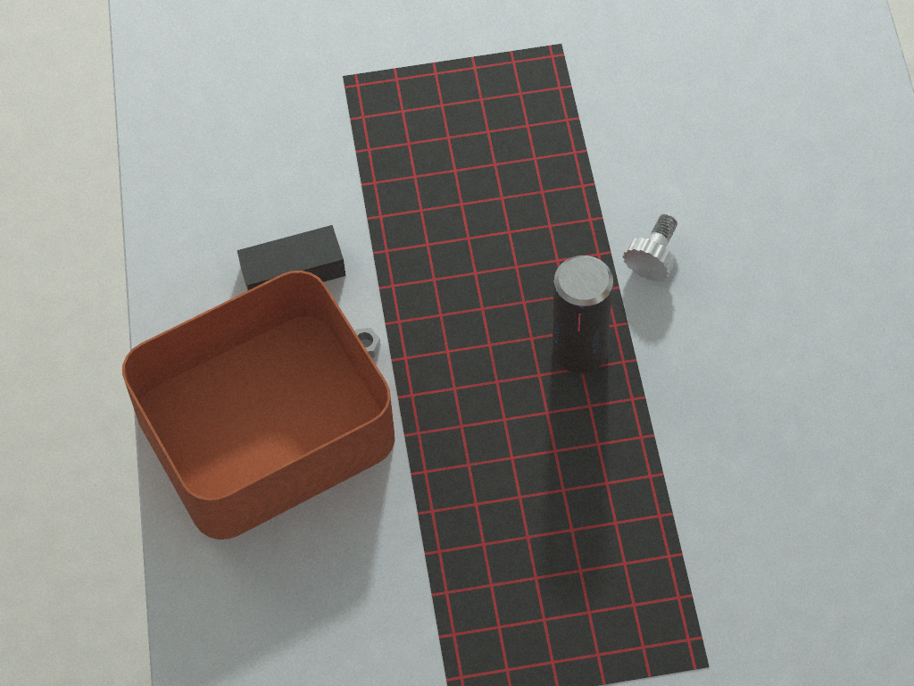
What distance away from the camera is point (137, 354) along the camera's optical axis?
6.378ft

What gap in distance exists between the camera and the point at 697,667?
1860 millimetres

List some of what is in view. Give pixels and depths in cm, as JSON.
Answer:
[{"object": "block", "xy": [294, 256], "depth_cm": 204.2}, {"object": "can", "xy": [581, 313], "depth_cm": 190.4}]

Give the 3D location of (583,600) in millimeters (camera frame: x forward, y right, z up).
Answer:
(1893, 113, -230)

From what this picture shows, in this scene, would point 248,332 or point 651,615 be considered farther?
point 248,332

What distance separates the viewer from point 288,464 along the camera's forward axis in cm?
187.4

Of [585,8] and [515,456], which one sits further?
[585,8]

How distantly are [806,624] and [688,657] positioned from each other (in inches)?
4.33

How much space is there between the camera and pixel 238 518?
1906mm

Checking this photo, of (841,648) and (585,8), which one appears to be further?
(585,8)

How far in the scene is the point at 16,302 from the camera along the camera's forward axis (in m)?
2.84

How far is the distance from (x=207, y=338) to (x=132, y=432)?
78.2 centimetres

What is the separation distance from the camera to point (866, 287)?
2.05m

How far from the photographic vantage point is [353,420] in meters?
1.99

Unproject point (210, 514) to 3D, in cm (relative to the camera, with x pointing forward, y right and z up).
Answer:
(188.4, -21.9, -15.2)

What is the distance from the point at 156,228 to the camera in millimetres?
2099

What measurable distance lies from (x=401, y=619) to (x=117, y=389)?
0.98 metres

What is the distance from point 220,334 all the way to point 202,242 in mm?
134
